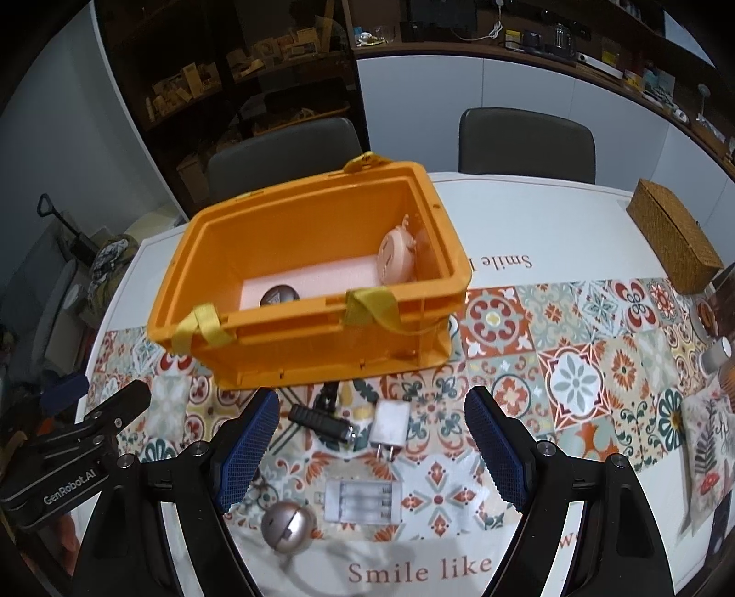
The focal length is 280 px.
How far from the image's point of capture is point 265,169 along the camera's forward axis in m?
0.559

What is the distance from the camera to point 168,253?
52.4cm

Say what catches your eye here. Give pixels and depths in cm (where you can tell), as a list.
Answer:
- orange bin (322, 340)
- woven basket (673, 237)
- dark grey teardrop case (278, 295)
- clear battery case (361, 501)
- pink round gadget (396, 261): 31.5 cm
- cup (715, 356)

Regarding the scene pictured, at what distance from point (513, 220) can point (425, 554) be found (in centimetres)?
50.4

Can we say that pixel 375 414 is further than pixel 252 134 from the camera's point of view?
No

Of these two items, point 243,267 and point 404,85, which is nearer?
point 243,267

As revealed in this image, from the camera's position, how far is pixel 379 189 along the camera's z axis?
0.307 metres

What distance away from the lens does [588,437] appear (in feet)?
0.772

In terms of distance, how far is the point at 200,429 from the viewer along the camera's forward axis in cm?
30.1

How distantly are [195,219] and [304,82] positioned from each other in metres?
1.102

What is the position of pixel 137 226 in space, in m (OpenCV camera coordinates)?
(-1.398, -0.535, 1.192)

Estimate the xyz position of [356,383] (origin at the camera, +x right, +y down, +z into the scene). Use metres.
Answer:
(-0.018, 0.076, 0.317)

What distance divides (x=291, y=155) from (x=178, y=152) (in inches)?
32.80

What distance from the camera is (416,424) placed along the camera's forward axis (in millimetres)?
282

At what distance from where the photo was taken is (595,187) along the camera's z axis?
479mm

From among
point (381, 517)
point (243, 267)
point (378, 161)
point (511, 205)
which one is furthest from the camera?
point (511, 205)

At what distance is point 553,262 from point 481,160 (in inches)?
11.07

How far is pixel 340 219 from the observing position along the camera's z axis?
33.9cm
